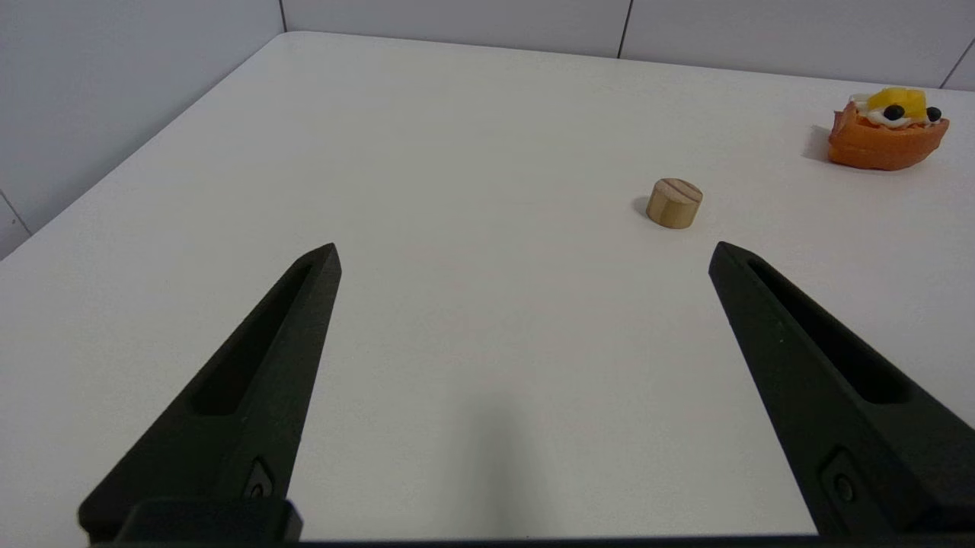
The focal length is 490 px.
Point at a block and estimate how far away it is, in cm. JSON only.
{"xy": [674, 203], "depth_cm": 31.7}
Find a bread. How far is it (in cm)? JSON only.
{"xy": [885, 135], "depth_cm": 39.1}
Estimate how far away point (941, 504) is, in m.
0.062
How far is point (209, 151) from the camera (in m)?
0.357
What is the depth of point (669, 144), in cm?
42.6
